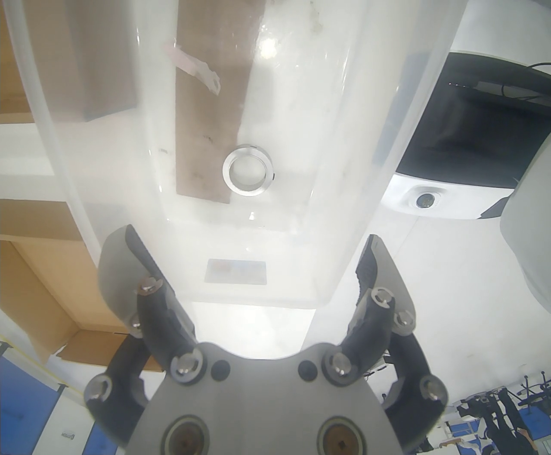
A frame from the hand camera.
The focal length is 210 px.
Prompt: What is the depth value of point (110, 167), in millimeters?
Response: Looks like 157 mm.

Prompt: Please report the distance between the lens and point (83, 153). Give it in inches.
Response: I'd estimate 5 in.

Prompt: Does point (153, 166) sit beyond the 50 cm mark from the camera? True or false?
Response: False.

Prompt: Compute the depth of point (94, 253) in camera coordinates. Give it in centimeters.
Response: It's roughly 15 cm from the lens.

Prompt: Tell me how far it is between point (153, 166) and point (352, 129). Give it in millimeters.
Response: Roughly 200 mm.

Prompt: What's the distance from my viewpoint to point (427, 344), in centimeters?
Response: Point (427, 344) sits about 191 cm away.

